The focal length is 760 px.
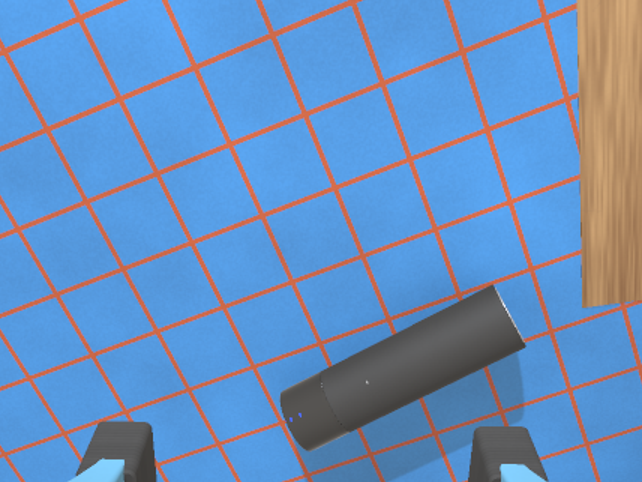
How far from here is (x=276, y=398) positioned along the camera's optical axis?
0.22 metres

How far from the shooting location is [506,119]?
0.19 metres

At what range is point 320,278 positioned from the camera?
0.671ft

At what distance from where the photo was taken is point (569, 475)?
0.749ft

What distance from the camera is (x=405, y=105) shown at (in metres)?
0.19

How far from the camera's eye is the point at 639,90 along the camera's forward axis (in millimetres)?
186

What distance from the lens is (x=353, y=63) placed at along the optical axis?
18.4 cm

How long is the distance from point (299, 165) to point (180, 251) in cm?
3.9

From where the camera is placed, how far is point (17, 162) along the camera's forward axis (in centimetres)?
19.3

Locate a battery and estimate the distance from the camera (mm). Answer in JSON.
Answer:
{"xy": [401, 370], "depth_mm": 195}

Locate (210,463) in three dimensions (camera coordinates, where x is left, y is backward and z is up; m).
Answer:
(0.033, -0.226, -0.066)

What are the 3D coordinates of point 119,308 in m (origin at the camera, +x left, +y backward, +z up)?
(0.055, -0.208, -0.018)
